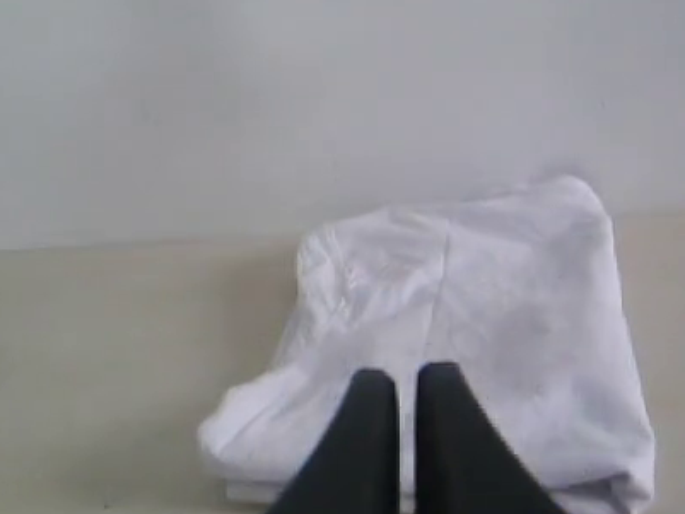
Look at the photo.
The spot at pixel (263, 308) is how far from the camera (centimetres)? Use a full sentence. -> Measured from the camera, the spot at pixel (263, 308) is 65.3 cm away.
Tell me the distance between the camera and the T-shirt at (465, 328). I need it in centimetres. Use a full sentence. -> The estimated depth of the T-shirt at (465, 328) from the camera is 51.5 cm.
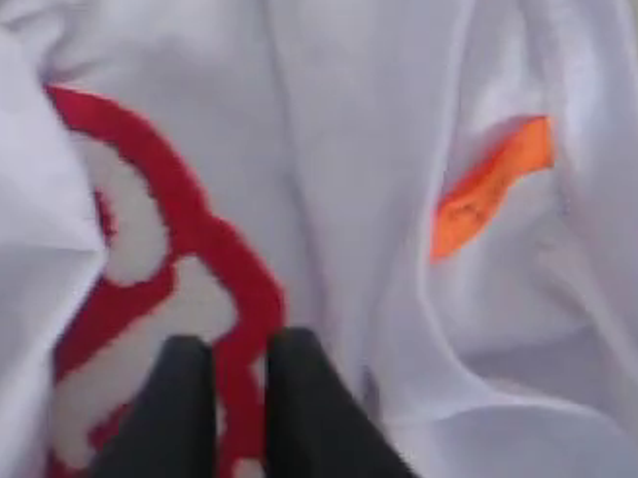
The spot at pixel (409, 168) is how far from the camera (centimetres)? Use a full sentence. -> Measured from the camera, the spot at pixel (409, 168) is 25.2 cm away.
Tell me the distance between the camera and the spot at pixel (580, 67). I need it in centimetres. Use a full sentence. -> The estimated depth of the spot at pixel (580, 67) from the camera is 25.1 cm.
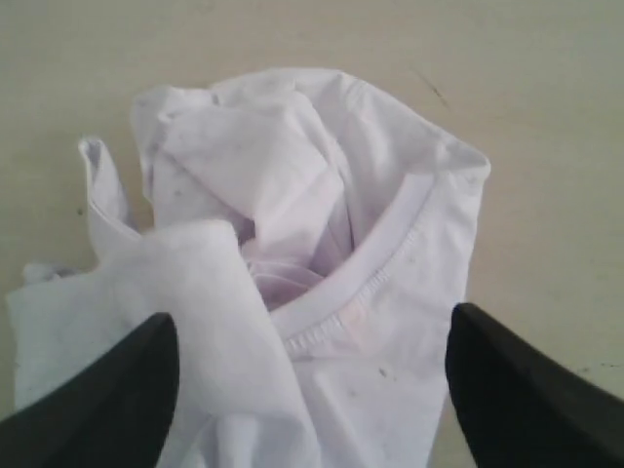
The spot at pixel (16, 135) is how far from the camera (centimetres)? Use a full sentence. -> Measured from the camera, the spot at pixel (16, 135) is 38.1 cm away.
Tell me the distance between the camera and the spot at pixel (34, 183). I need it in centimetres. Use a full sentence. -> The estimated depth of the spot at pixel (34, 183) from the camera is 36.4 cm.
